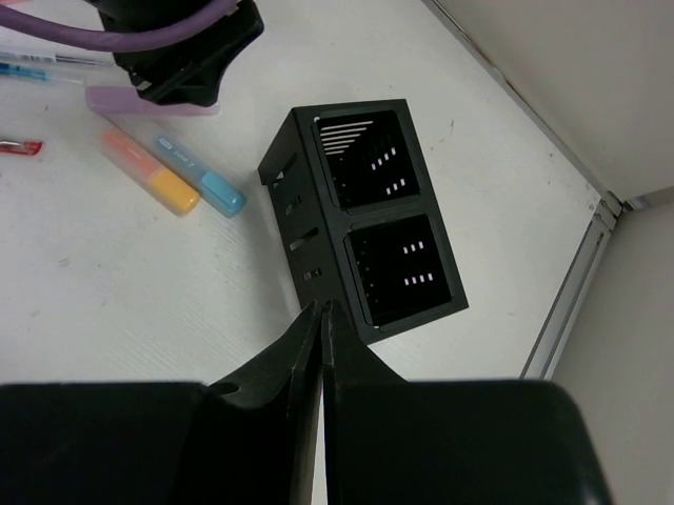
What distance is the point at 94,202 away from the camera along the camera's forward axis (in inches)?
14.48

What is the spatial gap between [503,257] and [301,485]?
51.9 centimetres

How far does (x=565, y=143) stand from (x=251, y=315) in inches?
21.59

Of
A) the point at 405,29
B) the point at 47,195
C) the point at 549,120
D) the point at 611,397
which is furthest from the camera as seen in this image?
the point at 549,120

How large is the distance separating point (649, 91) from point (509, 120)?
16.9 centimetres

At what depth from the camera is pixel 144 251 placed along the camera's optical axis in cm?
37.7

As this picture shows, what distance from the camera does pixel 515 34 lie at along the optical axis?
567 mm

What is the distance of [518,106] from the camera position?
0.60 m

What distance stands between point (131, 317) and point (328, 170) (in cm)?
21.7

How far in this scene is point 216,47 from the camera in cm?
26.9

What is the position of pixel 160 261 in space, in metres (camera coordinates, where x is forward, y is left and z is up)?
(0.381, 0.164, -0.005)

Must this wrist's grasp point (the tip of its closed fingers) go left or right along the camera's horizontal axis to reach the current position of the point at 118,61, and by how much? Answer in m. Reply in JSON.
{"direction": "left", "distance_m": 0.140}

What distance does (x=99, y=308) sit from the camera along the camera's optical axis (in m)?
0.36

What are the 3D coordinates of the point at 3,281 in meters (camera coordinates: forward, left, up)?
(0.333, 0.272, -0.021)

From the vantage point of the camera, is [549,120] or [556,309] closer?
[556,309]

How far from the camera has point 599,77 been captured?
550 mm

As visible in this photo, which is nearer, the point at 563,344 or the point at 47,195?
the point at 47,195

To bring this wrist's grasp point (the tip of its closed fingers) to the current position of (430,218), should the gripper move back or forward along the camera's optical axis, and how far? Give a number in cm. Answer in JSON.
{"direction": "forward", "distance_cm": 19.6}

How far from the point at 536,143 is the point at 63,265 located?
0.60 m

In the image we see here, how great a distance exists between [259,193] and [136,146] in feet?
0.40

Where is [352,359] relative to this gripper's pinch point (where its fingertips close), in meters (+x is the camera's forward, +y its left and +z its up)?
(-0.059, -0.008, -0.003)

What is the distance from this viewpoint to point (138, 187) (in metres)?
0.38

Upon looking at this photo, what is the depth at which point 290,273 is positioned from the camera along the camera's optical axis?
42.7cm

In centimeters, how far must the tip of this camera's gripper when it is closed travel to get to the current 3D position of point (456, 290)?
22.1

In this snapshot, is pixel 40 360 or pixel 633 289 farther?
pixel 633 289

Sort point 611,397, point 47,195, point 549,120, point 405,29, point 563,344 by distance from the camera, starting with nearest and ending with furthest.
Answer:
point 47,195
point 611,397
point 405,29
point 563,344
point 549,120

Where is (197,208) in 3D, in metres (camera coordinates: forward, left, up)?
(0.402, 0.137, 0.045)
